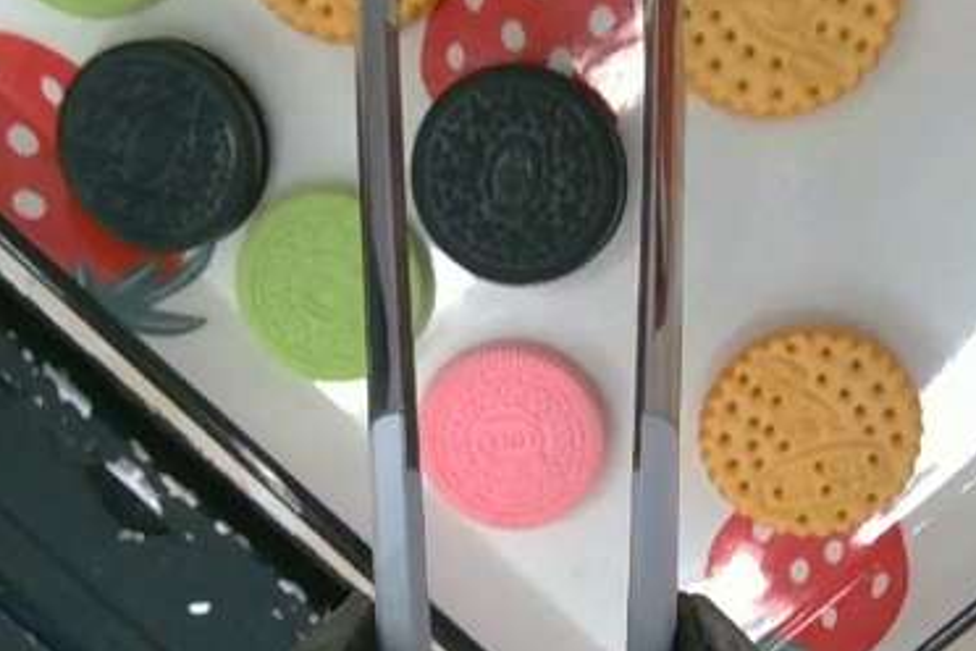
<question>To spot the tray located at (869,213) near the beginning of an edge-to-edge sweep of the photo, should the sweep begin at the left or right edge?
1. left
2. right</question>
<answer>2.</answer>
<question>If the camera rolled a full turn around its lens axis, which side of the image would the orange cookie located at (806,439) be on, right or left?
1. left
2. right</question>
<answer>2.</answer>
